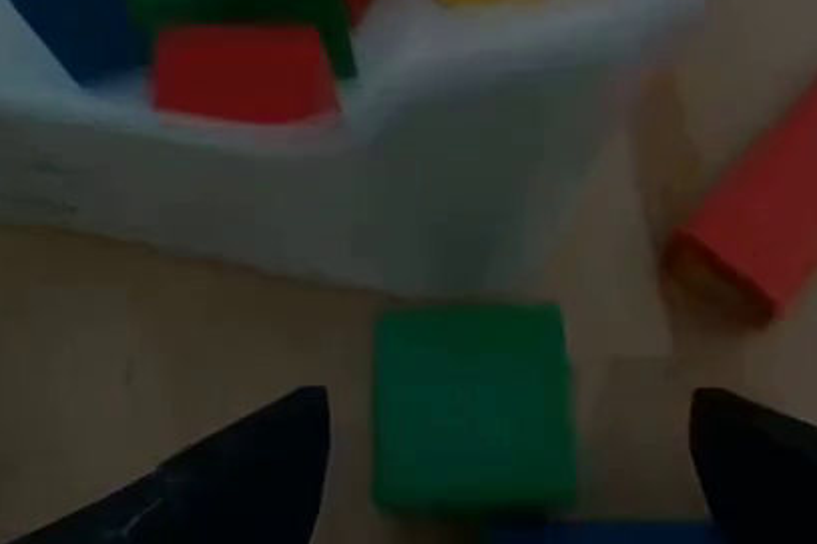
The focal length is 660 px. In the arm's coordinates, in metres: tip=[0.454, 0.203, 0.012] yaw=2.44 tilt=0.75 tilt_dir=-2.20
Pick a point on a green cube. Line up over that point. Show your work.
Green cube: at (472, 408)
Where the gripper would land: (516, 411)
Error right in the picture ≈ -0.007 m
Error up in the picture ≈ -0.002 m
Picture right, in the arm's axes = (cos(yaw), sin(yaw)) = (cos(2.44), sin(2.44)) = (-0.764, 0.645)
Picture up, in the arm's axes = (-sin(yaw), cos(yaw)) = (-0.645, -0.764)
Move = error right * picture right + error up * picture up = -0.007 * (-0.764, 0.645) + (-0.002) * (-0.645, -0.764) = (0.007, -0.003) m
Goal = tip + move = (0.454, 0.203) + (0.007, -0.003) = (0.461, 0.200) m
Distance to move = sqrt(0.007^2 + (-0.003)^2) = 0.008 m
Lined up before the move (within 0.02 m)? 0.008 < 0.02, so yes
